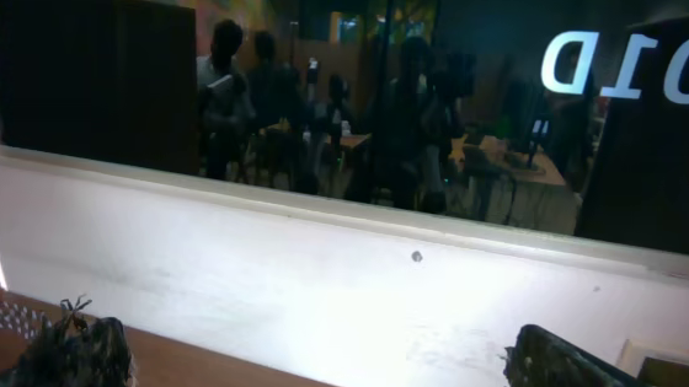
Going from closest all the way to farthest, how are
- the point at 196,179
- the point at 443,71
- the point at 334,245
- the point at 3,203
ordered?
the point at 443,71 → the point at 334,245 → the point at 196,179 → the point at 3,203

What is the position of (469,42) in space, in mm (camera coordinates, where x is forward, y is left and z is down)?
(629, -193, -235)

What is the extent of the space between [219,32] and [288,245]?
1.413ft

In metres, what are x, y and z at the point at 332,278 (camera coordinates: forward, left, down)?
(0.745, 0.023, 0.158)

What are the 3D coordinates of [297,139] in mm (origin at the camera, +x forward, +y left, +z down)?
(770, 92, -104)

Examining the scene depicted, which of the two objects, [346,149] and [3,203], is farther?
[3,203]

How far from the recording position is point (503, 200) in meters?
0.686

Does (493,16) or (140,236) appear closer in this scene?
(493,16)

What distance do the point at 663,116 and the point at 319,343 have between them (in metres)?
0.688

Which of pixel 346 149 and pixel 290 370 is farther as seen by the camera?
pixel 290 370

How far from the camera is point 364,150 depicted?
0.734 meters

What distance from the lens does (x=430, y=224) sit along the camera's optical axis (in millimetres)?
694

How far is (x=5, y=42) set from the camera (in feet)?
3.006

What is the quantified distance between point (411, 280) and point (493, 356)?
0.657 ft

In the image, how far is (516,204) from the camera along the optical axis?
2.240ft

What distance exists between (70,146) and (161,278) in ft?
1.330

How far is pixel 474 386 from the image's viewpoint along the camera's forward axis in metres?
0.744

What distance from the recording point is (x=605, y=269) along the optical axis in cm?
62.9

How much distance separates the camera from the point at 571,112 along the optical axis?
0.620 metres

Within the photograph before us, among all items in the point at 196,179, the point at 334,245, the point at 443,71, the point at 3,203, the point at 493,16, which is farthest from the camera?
the point at 3,203

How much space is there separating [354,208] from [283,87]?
265mm

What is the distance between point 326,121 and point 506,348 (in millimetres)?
513

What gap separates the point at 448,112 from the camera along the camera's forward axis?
67.0cm
